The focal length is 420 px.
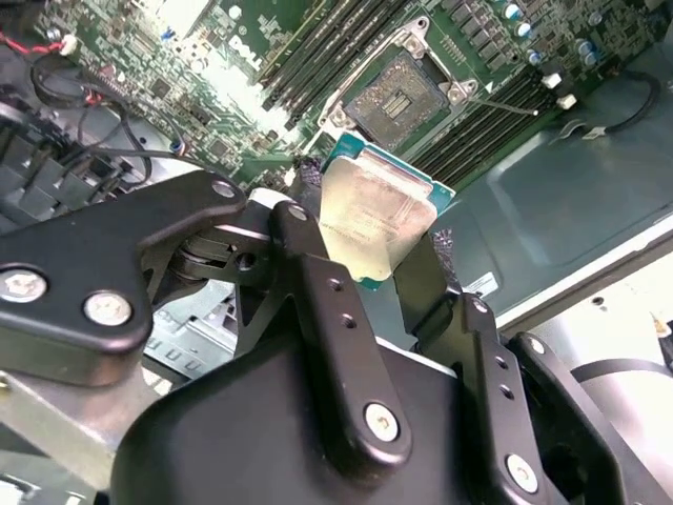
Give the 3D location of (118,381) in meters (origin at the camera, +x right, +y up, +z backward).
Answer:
(-0.033, -0.020, -0.063)

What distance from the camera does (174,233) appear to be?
84mm

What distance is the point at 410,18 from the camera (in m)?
0.272

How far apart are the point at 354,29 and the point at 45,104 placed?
0.227 m

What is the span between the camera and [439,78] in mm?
292

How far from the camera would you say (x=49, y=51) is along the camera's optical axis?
0.281 m

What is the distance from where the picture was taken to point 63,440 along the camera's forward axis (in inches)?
2.30

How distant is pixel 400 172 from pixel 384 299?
0.669 ft

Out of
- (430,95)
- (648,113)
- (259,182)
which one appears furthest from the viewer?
(259,182)

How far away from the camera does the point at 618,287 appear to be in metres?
0.403

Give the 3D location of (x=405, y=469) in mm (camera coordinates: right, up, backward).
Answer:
(11, -35, -65)

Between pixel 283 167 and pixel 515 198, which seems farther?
pixel 283 167

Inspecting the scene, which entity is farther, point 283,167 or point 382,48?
point 283,167

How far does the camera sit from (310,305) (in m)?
0.079

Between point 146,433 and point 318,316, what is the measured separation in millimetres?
33

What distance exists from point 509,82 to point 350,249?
0.710 feet

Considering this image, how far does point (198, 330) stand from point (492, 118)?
279mm

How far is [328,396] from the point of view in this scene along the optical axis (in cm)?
6.4

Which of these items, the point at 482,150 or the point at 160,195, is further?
the point at 482,150

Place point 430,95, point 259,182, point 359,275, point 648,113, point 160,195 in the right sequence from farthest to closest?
point 259,182, point 430,95, point 648,113, point 359,275, point 160,195

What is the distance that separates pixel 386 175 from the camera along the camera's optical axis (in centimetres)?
13.8

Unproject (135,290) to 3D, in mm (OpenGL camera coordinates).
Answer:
(-32, -6, -67)

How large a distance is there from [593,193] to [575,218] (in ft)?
0.064
